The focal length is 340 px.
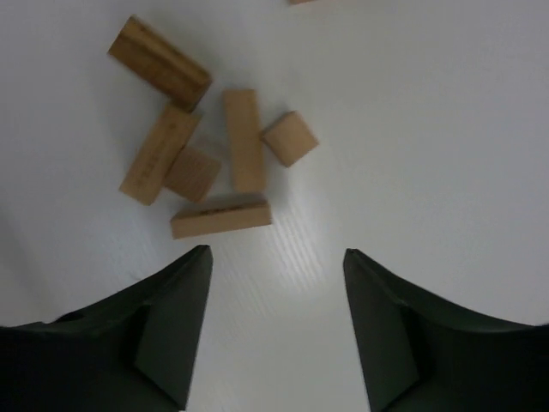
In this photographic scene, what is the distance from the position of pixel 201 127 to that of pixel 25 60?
125 mm

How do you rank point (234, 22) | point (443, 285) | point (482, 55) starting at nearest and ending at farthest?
point (234, 22)
point (482, 55)
point (443, 285)

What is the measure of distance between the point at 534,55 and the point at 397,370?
31.2 cm

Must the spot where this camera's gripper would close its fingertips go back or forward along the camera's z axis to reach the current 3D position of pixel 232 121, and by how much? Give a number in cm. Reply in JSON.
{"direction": "forward", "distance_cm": 9.4}

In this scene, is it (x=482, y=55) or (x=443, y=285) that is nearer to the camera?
(x=482, y=55)

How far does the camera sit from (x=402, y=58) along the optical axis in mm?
263

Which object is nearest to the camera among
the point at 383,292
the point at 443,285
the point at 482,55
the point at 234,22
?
the point at 383,292

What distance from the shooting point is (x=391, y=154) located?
27.8cm

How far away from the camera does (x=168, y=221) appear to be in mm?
265

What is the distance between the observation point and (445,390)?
0.203 feet

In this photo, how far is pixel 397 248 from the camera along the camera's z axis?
29.6 centimetres

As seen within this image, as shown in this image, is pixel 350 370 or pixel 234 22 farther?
pixel 350 370

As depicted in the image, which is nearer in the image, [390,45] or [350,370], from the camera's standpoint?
[390,45]

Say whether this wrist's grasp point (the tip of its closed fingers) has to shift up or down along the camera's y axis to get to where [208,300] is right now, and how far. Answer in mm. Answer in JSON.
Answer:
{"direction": "down", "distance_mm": 55}

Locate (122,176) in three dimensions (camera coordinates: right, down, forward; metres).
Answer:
(-0.120, -0.026, 0.254)

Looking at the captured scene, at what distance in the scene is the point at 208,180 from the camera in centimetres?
23.5

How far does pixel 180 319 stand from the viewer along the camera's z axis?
10.7cm

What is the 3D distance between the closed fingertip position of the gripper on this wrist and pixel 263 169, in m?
0.118

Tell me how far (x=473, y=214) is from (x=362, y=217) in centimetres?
10.3

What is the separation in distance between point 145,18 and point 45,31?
67 millimetres

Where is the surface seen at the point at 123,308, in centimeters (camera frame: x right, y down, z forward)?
(-3.9, 2.4, 8.2)

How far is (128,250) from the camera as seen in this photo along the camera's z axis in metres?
0.266

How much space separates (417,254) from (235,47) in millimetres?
228

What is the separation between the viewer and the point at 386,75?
26.4cm

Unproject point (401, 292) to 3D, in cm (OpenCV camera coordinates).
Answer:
(3.4, 2.3, 9.4)

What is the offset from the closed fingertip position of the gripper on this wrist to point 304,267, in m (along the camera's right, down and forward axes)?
(0.023, 0.027, 0.140)

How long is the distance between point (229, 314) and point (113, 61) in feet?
0.705
